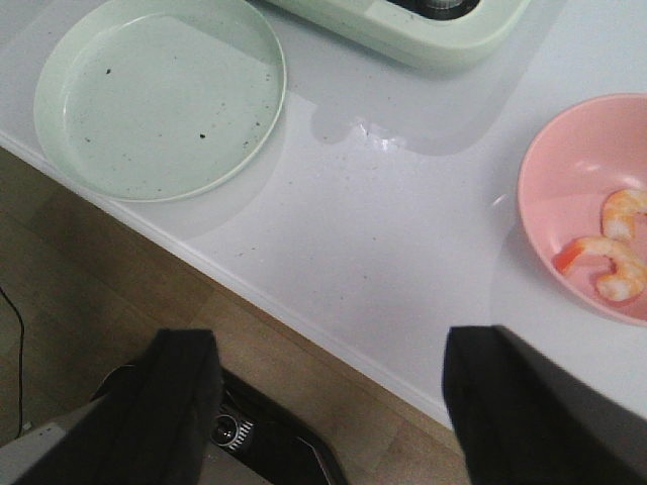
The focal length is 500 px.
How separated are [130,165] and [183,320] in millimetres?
863

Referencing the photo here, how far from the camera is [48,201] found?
4.291 feet

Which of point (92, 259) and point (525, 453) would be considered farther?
point (92, 259)

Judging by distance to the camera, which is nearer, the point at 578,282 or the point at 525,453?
the point at 525,453

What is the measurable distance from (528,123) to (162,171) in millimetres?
262

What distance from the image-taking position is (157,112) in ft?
1.226

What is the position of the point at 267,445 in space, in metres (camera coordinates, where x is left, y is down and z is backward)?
(0.098, 0.395, -0.922)

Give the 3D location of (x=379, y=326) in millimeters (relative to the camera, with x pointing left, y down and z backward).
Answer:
(-37, 61, -315)

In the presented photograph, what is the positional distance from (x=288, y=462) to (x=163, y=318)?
45.3 centimetres

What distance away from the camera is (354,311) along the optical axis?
31.9 centimetres

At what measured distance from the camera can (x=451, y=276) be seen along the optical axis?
32.3cm

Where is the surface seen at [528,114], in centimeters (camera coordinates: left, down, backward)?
(-14.8, -8.3, -35.8)

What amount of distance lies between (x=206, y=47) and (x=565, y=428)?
37.9 cm

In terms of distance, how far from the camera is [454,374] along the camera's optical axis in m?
0.105

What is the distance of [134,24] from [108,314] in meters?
0.940

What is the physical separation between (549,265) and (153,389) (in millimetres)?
225

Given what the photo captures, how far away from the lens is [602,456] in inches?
2.68

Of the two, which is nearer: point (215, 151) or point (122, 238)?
point (215, 151)

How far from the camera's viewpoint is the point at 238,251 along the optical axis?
0.338 m

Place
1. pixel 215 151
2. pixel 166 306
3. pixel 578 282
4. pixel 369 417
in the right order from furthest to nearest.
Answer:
pixel 166 306 > pixel 369 417 > pixel 215 151 > pixel 578 282

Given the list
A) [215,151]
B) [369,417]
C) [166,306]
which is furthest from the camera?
[166,306]

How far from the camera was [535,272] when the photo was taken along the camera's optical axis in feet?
1.054

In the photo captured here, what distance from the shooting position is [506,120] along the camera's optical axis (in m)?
0.357
